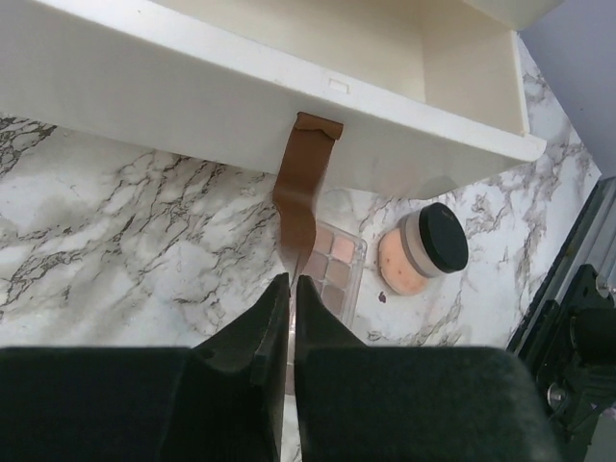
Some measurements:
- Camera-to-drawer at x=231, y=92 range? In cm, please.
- Around 13.4 centimeters.
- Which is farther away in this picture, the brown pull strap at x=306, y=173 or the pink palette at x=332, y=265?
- The pink palette.
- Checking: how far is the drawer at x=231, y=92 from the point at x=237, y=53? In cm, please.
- Around 1.5 centimeters.
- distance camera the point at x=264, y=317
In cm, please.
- Around 9.9 centimeters.
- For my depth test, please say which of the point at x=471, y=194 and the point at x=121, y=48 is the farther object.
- The point at x=471, y=194.
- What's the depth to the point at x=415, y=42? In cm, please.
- Around 26.5 centimeters.
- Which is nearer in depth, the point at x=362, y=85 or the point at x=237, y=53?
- The point at x=237, y=53.
